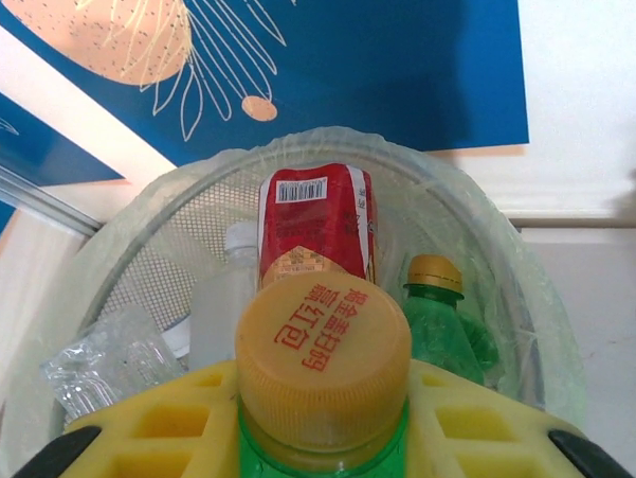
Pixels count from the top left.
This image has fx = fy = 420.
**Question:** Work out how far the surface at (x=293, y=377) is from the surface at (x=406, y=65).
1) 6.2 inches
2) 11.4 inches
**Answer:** 2

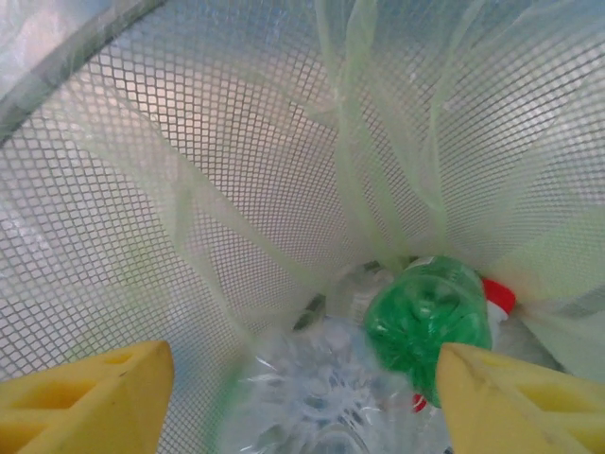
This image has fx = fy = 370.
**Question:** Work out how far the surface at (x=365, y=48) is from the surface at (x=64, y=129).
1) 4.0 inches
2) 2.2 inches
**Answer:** 1

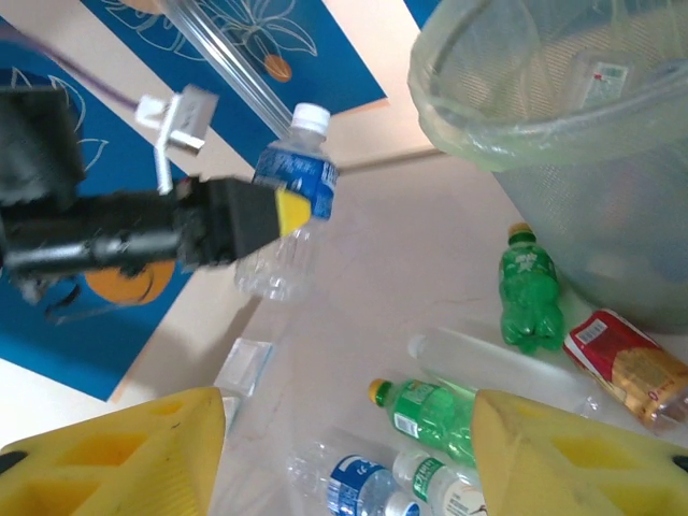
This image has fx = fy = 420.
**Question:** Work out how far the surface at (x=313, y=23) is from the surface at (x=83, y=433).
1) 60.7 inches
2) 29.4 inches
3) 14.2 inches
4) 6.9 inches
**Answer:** 2

